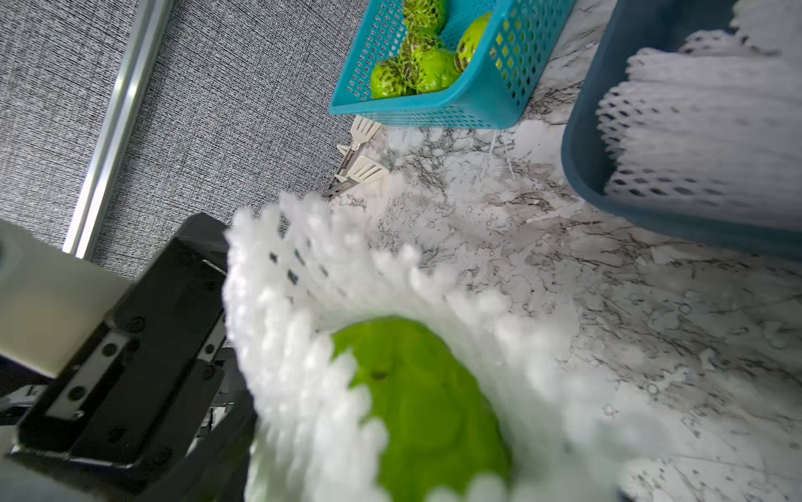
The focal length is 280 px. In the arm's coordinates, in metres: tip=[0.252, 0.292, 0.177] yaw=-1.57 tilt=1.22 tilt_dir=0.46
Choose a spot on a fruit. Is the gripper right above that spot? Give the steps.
Fruit: at (472, 32)
Where the gripper would land: (588, 415)
Error right in the image ≈ 0.026 m (as if seen from straight overhead; perspective puts the point's pixel left of the landing spot)
Error up in the image ≈ 0.300 m
Image right, in the arm's axes = (cos(yaw), sin(yaw)) = (cos(-1.57), sin(-1.57)) = (0.001, -1.000)
Image up, in the arm's axes = (-sin(yaw), cos(yaw)) = (1.000, 0.001)
Move = error right × image right + error up × image up = 0.026 × (0.001, -1.000) + 0.300 × (1.000, 0.001) = (0.300, -0.026) m
Target = tip + move = (0.252, 0.292) + (0.300, -0.026) = (0.552, 0.266) m
Distance to move = √(0.300² + (-0.026)²) = 0.301 m
Lined up (within 0.02 m)? 0.301 ≥ 0.02, so no
